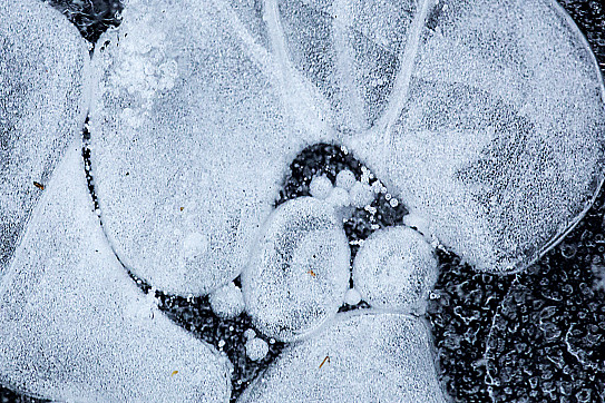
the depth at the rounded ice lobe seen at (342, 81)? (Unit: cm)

36.2 cm

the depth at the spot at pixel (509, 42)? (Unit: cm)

35.9 cm

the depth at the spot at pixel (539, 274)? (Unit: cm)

36.2 cm

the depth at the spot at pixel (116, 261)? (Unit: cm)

36.2 cm

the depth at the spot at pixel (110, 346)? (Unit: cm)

35.7 cm

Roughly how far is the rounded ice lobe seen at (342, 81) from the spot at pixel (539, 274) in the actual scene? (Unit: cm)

13.6 cm

